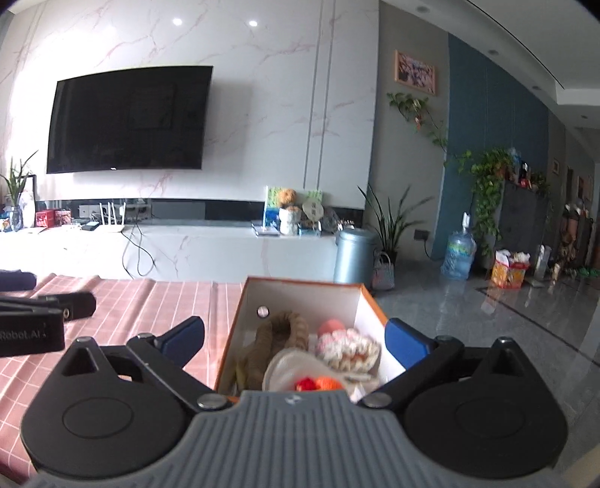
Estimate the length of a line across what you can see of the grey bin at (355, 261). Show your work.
Physical size ≈ 23.0 cm
Edge pixels: (336, 254), (374, 259)
Apparent size = √((374 − 336)² + (259 − 254)²) = 38 px
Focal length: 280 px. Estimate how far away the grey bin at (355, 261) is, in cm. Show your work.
Depth = focal length × physical size / apparent size = 280 × 23.0 / 38 = 169.5 cm
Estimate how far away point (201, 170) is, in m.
1.712
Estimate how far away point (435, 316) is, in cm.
151.7
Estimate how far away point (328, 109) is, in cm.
178.5
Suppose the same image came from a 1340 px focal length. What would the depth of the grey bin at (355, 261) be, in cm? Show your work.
Depth = focal length × physical size / apparent size = 1340 × 23.0 / 38 = 811.1 cm
